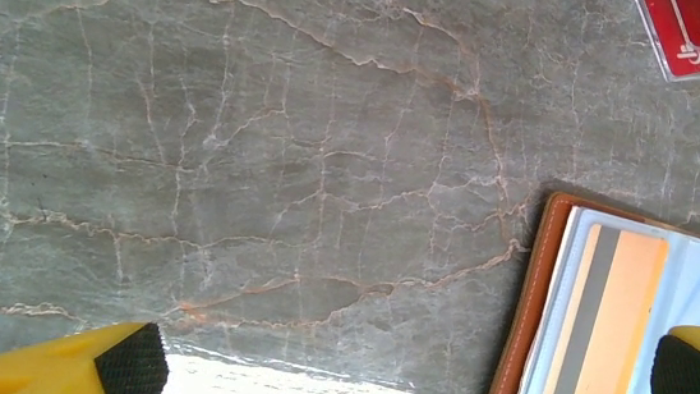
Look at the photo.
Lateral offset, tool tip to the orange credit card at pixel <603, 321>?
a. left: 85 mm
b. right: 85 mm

b

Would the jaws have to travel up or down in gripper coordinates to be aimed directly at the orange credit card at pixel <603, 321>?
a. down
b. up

a

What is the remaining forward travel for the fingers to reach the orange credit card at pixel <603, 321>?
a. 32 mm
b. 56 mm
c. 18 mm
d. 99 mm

d

